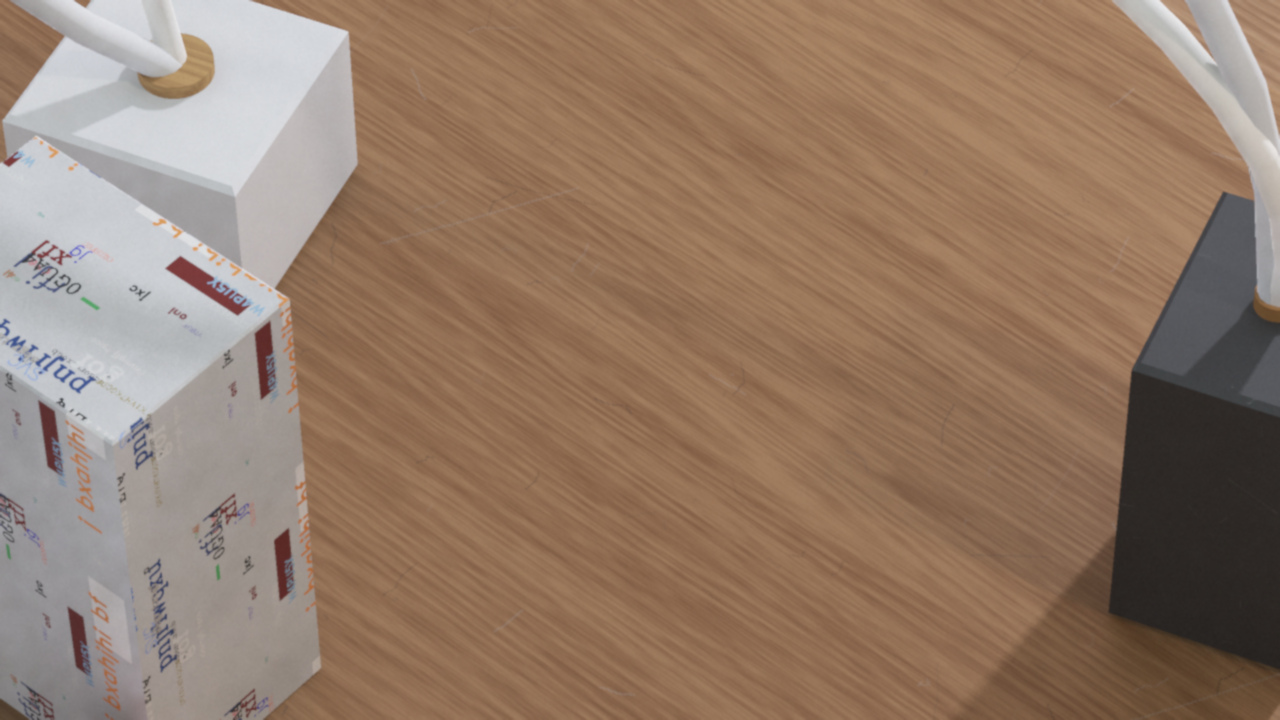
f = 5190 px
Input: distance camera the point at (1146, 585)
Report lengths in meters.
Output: About 1.53 meters from the camera.
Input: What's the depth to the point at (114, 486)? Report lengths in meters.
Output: It's about 1.40 meters away.
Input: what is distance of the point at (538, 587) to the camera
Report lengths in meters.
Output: It's roughly 1.56 meters from the lens.
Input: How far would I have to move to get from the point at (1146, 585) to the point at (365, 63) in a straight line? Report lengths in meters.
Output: Close to 0.34 meters.
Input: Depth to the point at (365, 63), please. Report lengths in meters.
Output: It's 1.71 meters away.
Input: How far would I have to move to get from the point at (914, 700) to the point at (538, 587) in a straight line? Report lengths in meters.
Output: Close to 0.12 meters.
